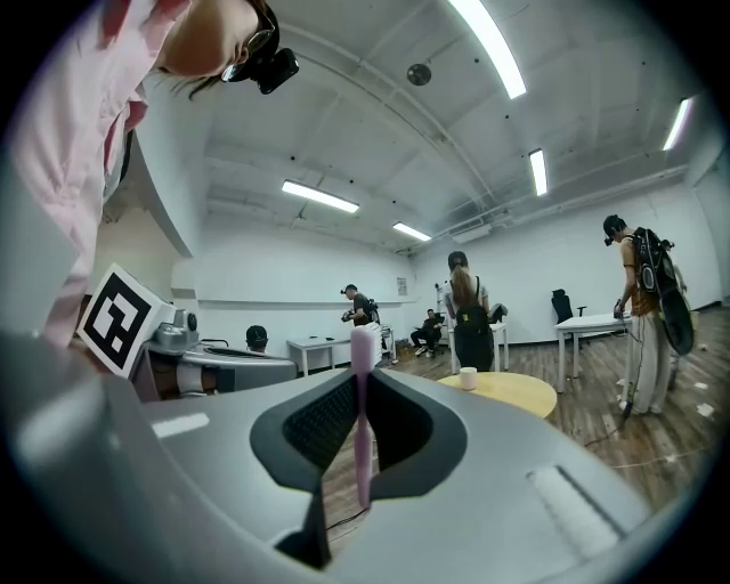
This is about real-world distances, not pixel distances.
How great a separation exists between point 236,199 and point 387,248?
3.932 m

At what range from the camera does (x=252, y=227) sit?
2922mm

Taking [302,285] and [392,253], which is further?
[392,253]

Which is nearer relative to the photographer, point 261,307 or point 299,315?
point 261,307

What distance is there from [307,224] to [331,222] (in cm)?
54.9

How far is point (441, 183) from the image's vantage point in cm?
282.8

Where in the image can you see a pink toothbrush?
[361,411]

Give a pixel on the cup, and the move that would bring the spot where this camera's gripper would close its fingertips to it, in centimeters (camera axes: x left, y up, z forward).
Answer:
(467, 378), offset (-49.2, -37.4, 59.9)

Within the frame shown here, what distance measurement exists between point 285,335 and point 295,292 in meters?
0.864

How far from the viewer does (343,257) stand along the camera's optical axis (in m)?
4.078

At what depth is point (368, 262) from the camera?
4.524m

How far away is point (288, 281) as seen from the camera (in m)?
3.222

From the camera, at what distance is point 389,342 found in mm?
4122

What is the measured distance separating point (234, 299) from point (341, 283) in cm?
222.1

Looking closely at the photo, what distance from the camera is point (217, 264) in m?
2.475

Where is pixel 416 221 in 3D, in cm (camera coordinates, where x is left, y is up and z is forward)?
(-128.3, 168.6, 408.0)

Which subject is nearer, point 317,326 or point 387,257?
point 317,326

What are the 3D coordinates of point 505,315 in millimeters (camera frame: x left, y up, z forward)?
(-2894, -545, 2982)

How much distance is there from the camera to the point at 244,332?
262.5 cm
